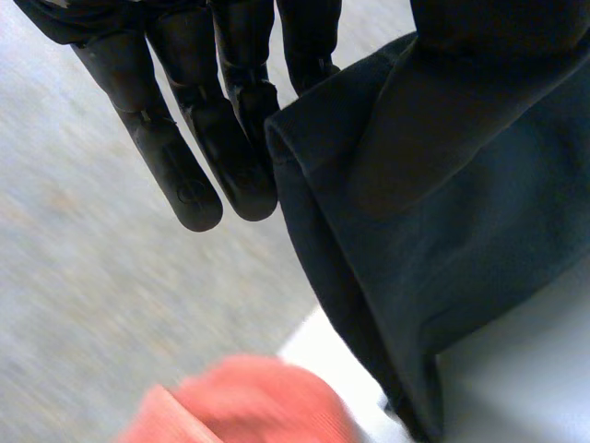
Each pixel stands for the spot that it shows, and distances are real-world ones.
Say how far the point at column 320, row 416 is from the point at column 297, row 368. Tell me briefly.
Answer: It's about 1.6 inches.
Where along the depth axis is the point at column 297, row 368, counting from the camera? Tell me briefly.
Answer: I'd estimate 11.1 inches.
Work out how far the point at column 135, row 247 is from the camera's viewpoint. Tell me briefly.
Answer: About 21.4 inches.
Is the point at column 86, row 241 farther from the camera than the point at column 320, row 416? Reply YES or NO.
Answer: YES
How far away does the point at column 216, row 421 sit from the point where this was shot? Tell me briefly.
Answer: About 9.5 inches from the camera.
Estimate the camera's range to the point at column 97, row 191. Tell me briefly.
Answer: The depth is 21.1 inches.
Depth estimate for the point at column 42, row 418, please. Tell me briefly.
Answer: Somewhere near 19.6 inches.
